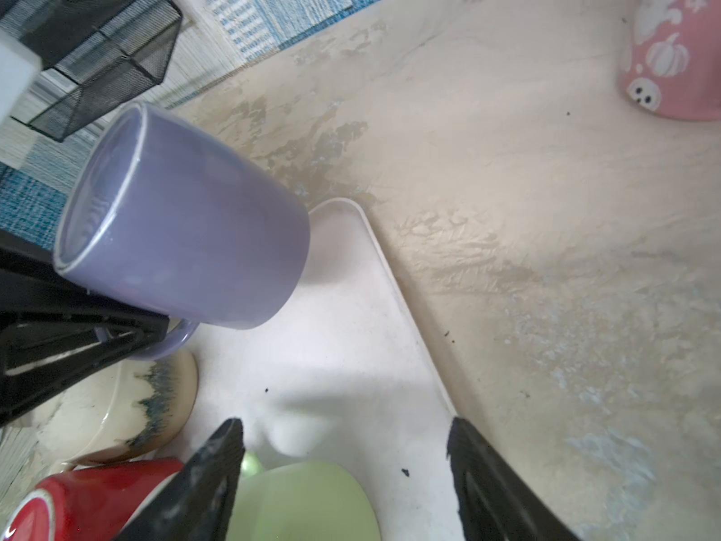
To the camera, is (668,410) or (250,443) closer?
(668,410)

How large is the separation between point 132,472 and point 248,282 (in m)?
0.192

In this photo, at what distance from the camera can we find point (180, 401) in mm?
249

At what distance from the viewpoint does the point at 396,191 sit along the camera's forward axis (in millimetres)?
251

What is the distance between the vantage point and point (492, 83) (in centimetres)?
24.6

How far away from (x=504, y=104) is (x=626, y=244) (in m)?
0.127

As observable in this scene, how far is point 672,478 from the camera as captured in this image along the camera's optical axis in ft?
0.446

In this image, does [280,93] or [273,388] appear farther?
[280,93]

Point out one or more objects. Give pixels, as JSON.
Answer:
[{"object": "green mug", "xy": [293, 501]}]

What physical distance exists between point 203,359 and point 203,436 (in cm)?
6.3

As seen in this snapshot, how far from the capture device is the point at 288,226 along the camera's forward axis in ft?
0.492

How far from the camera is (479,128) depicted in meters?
0.236

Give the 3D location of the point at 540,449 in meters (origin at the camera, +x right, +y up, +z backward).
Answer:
(0.089, -0.083, -0.157)

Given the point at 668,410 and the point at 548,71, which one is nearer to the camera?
the point at 668,410

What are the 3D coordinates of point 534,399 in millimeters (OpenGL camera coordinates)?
(91, -63, -165)

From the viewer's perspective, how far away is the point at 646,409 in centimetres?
14.6

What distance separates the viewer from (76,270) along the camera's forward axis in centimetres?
10.7

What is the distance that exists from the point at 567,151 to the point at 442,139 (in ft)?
0.285
